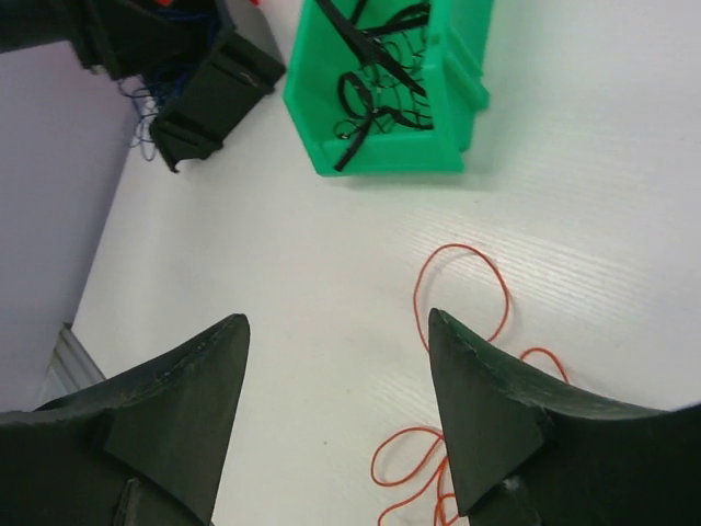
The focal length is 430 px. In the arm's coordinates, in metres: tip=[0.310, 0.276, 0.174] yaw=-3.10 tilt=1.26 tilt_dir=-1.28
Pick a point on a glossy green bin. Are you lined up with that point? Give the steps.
Glossy green bin: at (458, 22)
Spot straight below the gripper: (493, 353)
Gap right in the image ~ 0.025 m, after correcting for the viewing angle (in raw pixels, the point is left of the landing spot)
Gap up in the image ~ 0.182 m
Image right, in the arm's axes = (cos(yaw), sin(yaw)) = (cos(-3.10), sin(-3.10)) = (-0.999, -0.042)
Image up, in the arm's axes = (-sin(yaw), cos(yaw)) = (0.042, -0.999)
Move = gap right * image right + gap up * image up = 0.025 * (-0.999, -0.042) + 0.182 * (0.042, -0.999) = (-0.017, -0.183) m
Goal = tip + move = (0.310, 0.276) + (-0.017, -0.183) = (0.293, 0.093) m
Length of the move = sqrt((-0.017)**2 + (-0.183)**2) = 0.184 m
Lined up (within 0.02 m)? 0.184 >= 0.02, so no
